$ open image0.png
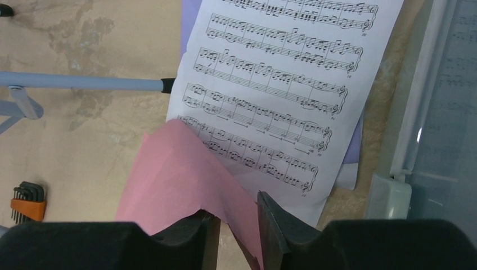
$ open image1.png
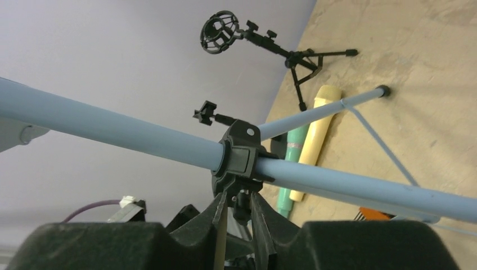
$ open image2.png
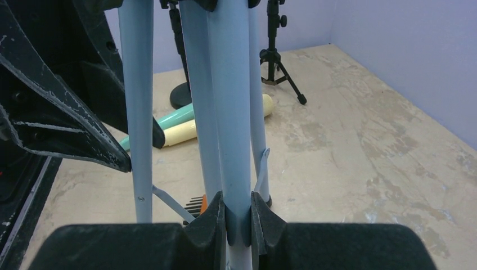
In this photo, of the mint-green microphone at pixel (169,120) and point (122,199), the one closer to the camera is point (122,199).
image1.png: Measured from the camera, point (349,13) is 0.532 metres away.
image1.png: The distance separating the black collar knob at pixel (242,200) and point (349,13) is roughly 0.544 metres.
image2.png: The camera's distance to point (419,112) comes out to 0.484 metres.
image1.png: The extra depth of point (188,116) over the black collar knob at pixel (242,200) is 0.558 metres.
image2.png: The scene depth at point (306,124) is 0.478 metres.
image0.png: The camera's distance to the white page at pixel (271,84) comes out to 0.274 metres.
